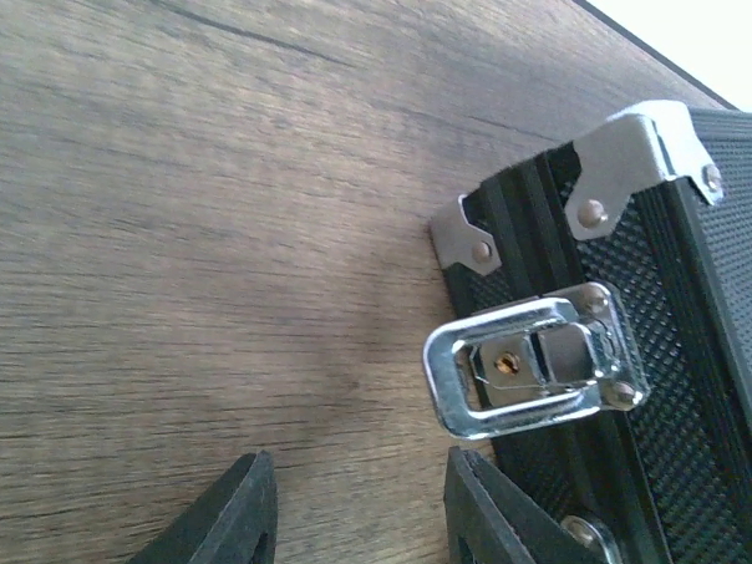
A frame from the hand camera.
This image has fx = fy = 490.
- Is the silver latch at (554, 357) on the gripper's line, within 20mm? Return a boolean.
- false
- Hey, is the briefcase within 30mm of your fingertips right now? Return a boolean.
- false
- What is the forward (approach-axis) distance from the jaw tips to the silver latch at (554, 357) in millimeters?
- 17mm
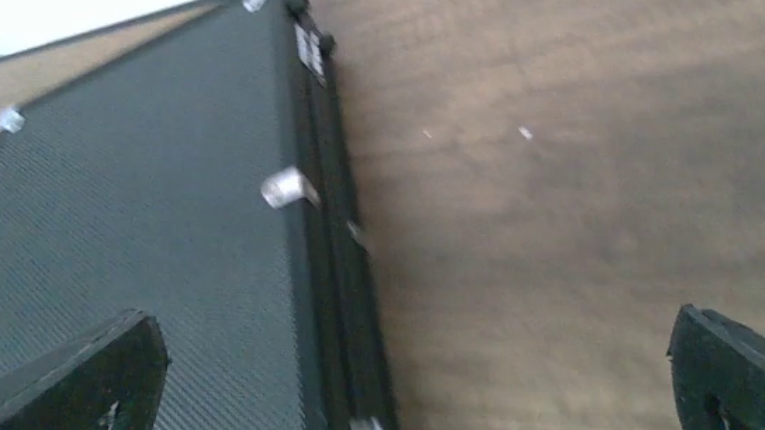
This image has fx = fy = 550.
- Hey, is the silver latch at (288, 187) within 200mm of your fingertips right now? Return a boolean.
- true
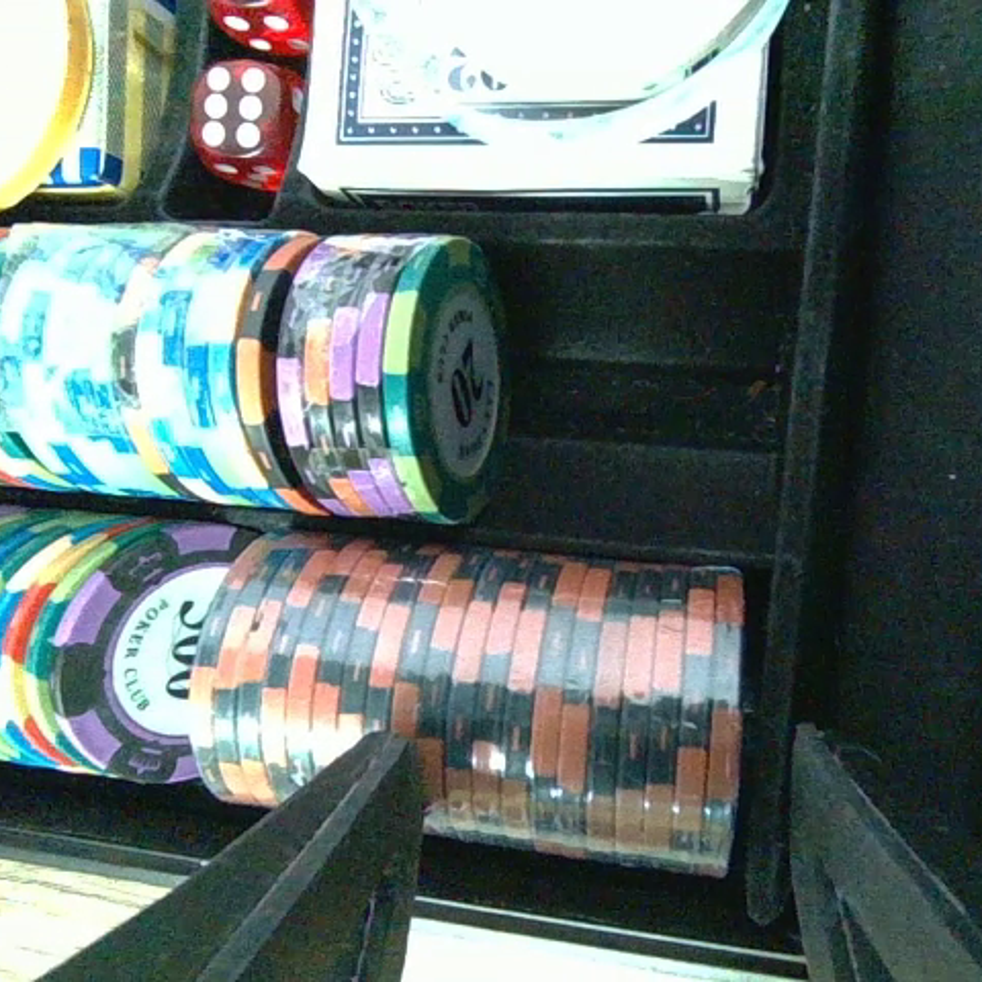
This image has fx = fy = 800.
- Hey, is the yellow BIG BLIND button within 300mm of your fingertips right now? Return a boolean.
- true
